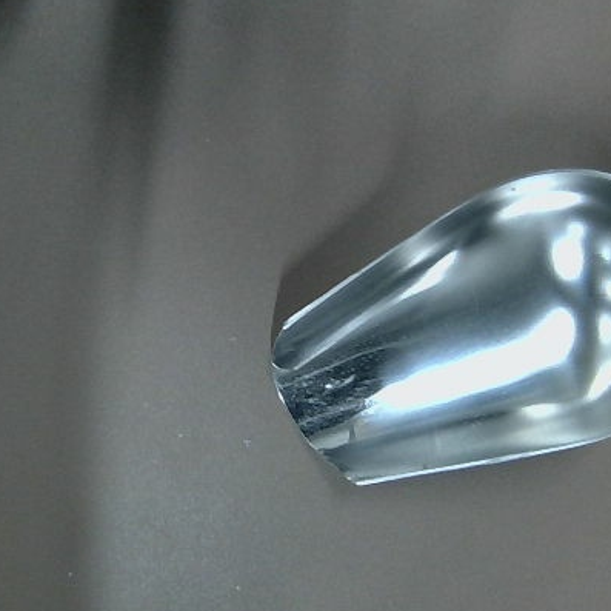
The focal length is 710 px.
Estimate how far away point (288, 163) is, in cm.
26.8
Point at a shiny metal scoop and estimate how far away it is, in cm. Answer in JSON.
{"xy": [525, 330], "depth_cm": 25.6}
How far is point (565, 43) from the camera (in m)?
0.261
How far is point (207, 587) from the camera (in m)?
0.295
